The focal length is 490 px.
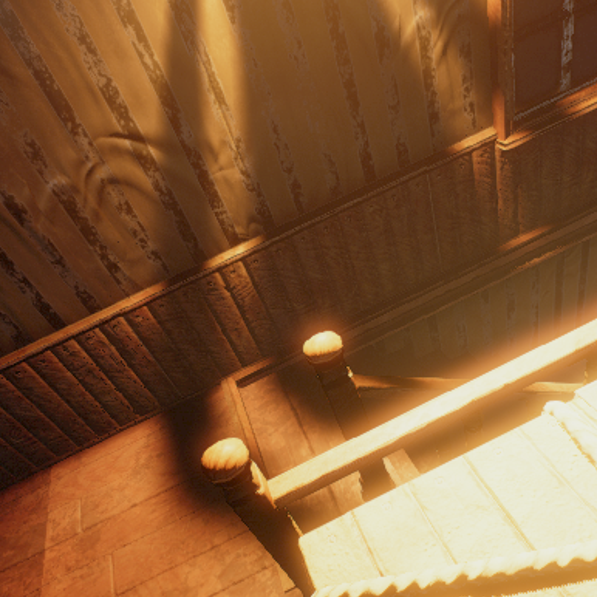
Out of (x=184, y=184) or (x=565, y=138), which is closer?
(x=184, y=184)

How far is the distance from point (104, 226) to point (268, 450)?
156 centimetres

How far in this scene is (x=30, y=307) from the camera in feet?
9.03

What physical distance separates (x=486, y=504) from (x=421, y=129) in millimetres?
2258

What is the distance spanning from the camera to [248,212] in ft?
9.45

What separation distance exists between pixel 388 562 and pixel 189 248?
2.08m

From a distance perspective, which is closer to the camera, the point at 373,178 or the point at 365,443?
the point at 365,443

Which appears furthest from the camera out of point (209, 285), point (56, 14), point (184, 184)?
point (209, 285)

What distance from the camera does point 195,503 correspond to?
8.81ft

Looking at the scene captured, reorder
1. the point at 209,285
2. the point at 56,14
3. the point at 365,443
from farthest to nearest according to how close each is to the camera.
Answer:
the point at 209,285 > the point at 56,14 > the point at 365,443

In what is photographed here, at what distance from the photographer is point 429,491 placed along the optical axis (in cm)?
140

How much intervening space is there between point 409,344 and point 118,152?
2423 millimetres

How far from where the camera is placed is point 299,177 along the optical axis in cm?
287

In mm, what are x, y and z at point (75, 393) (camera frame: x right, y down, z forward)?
(-1401, 610, 3065)

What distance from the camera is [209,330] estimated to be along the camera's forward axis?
10.3ft

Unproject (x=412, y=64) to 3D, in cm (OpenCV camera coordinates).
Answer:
(60, -121, 276)

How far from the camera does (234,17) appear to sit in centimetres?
241

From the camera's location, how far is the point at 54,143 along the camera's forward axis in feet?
7.93

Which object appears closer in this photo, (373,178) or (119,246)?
(119,246)

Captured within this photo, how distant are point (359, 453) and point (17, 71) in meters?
2.13

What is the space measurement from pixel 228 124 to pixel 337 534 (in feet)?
6.70

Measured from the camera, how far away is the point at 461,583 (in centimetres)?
115

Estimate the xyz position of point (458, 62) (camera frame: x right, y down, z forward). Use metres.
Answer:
(0.87, -1.26, 2.84)
